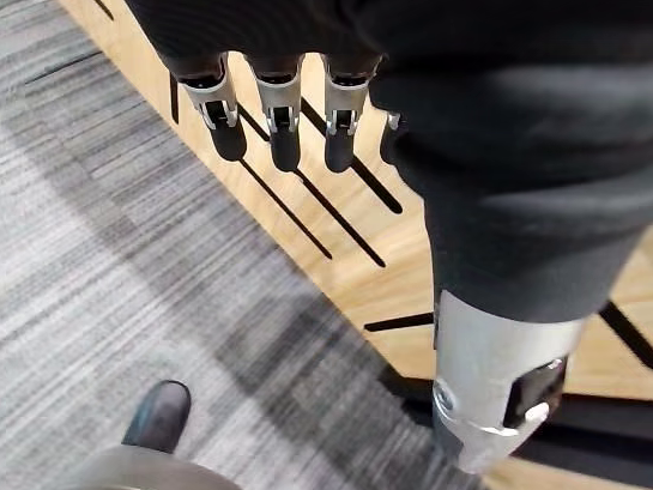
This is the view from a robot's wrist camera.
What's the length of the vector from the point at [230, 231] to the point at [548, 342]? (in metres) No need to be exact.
0.65 m
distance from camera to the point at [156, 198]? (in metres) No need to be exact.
0.68 m
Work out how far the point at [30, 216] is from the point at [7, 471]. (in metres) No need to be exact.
0.39 m
